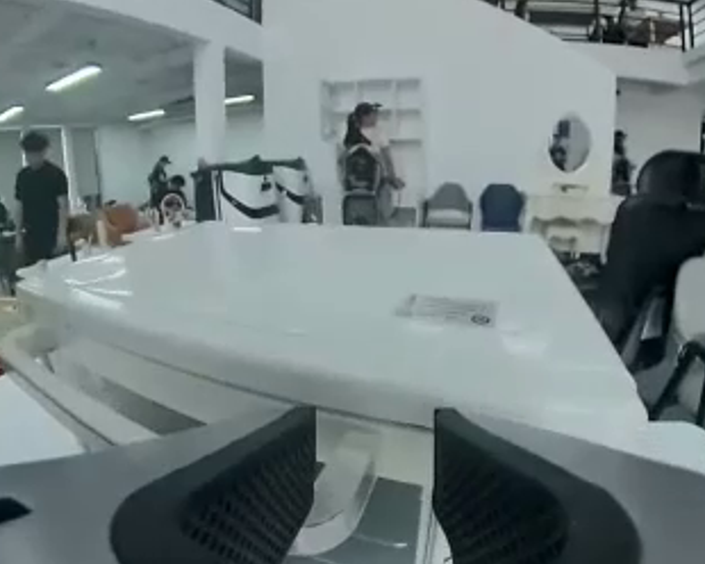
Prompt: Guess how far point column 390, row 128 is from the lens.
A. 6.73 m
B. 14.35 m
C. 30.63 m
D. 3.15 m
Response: D

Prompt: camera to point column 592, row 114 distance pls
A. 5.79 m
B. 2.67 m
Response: B

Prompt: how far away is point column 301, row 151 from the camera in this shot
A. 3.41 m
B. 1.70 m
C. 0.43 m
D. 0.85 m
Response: A

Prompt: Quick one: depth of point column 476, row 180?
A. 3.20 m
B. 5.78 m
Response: A

